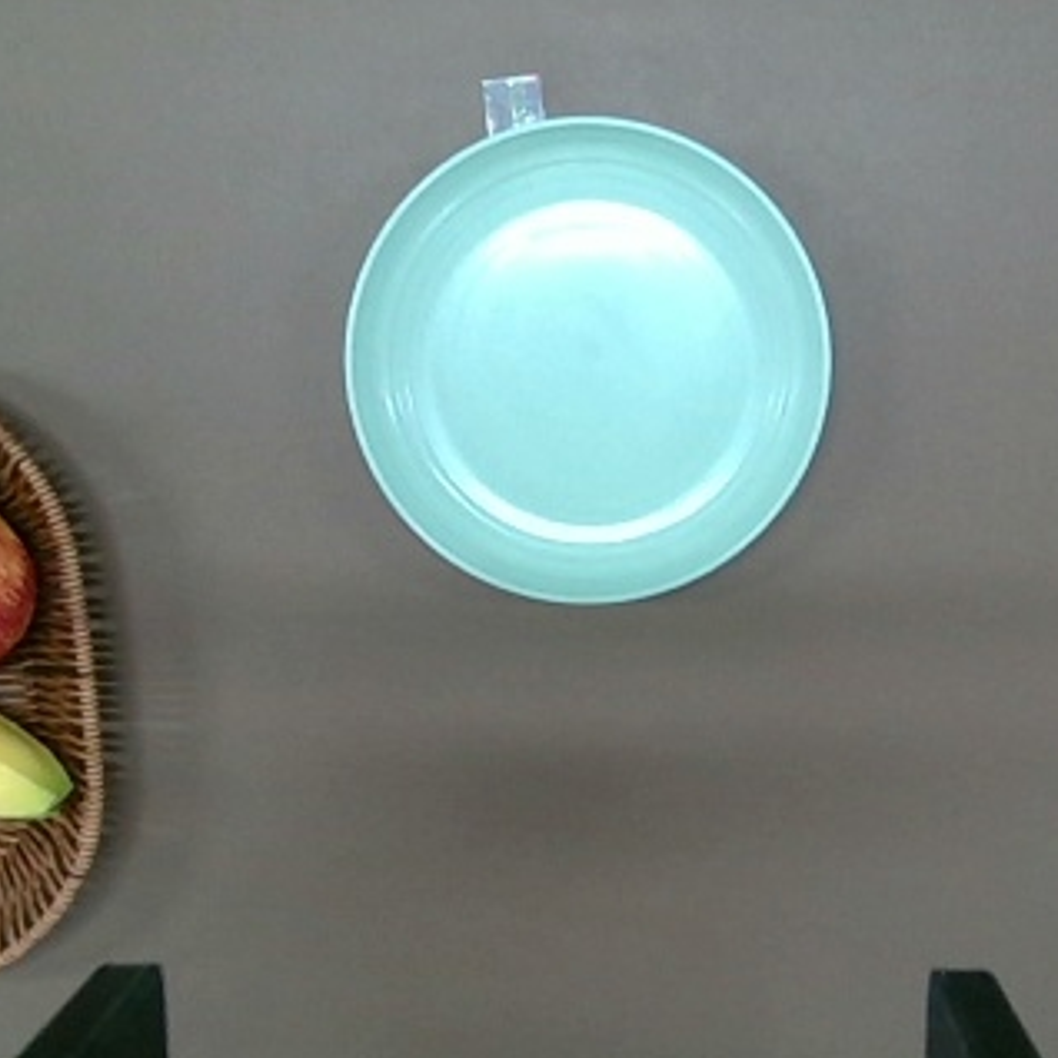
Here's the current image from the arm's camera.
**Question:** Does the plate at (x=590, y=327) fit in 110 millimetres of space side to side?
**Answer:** no

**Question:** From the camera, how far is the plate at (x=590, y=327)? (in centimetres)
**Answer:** 54.2 centimetres

